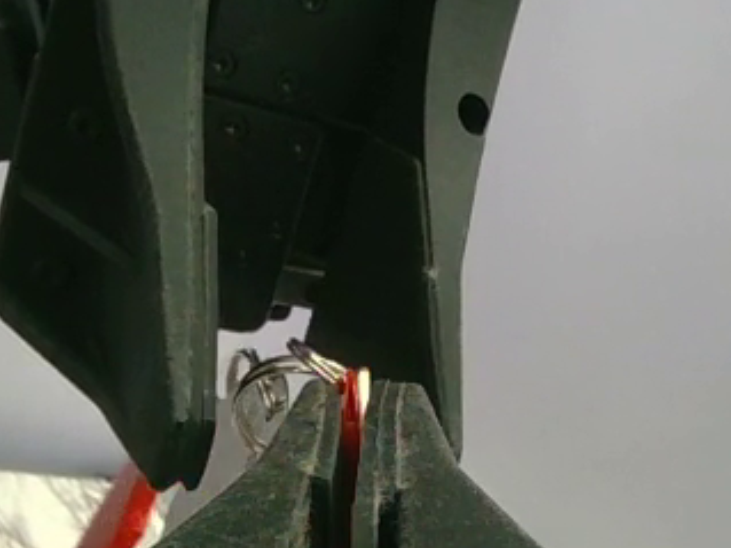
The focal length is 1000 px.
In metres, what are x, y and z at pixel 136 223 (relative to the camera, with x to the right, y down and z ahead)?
(-0.038, -0.008, 0.166)

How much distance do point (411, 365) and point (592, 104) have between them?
74.7cm

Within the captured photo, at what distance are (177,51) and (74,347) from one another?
0.055 meters

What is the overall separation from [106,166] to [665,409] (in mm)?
667

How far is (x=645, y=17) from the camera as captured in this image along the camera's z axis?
2.834 ft

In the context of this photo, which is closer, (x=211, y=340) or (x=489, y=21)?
(x=211, y=340)

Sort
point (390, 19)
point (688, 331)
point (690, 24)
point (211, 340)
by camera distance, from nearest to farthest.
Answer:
point (211, 340), point (390, 19), point (688, 331), point (690, 24)

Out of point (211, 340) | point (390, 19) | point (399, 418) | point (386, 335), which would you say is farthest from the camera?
point (390, 19)

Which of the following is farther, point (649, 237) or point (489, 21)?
point (649, 237)

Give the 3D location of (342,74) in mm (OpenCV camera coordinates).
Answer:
(-5, -43, 213)

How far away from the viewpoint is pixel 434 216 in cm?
18.3

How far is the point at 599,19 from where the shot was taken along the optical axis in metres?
0.893

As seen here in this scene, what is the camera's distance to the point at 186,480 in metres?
0.143

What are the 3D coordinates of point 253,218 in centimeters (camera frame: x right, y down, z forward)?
(-2.4, -1.2, 21.7)

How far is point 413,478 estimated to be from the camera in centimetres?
10.3

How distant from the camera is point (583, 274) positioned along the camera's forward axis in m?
0.847

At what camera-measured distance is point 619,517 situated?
2.562 feet

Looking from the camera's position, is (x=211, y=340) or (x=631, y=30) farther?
(x=631, y=30)

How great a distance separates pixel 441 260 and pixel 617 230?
68.8 centimetres

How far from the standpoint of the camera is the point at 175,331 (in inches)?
5.76

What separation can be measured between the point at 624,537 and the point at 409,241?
0.659 metres

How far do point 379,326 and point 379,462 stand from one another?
80mm

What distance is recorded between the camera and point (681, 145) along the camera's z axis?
32.14 inches
